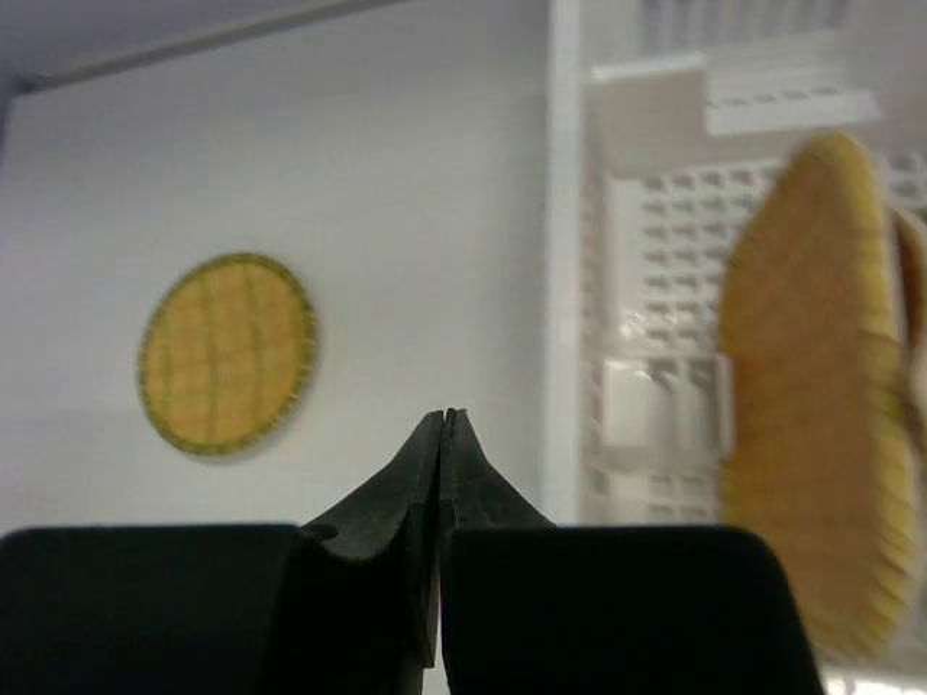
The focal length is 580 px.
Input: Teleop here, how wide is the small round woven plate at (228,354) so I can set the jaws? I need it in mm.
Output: 178 mm
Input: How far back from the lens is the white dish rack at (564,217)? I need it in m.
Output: 0.291 m
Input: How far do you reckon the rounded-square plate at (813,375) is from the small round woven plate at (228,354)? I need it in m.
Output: 0.435 m
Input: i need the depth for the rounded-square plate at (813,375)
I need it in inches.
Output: 8.6 in
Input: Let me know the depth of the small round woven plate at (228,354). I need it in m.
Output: 0.492 m
